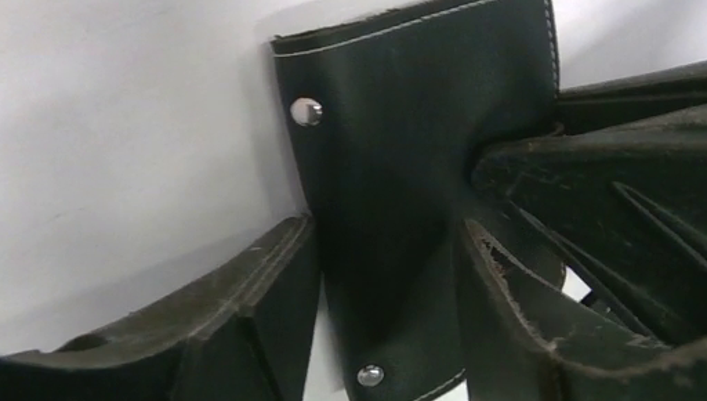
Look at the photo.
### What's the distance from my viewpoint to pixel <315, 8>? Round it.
14 cm

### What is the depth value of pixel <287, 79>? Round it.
13 cm

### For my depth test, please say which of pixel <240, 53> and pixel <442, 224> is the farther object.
Pixel <442, 224>

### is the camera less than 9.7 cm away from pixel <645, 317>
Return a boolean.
False

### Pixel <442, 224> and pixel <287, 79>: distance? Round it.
6 cm

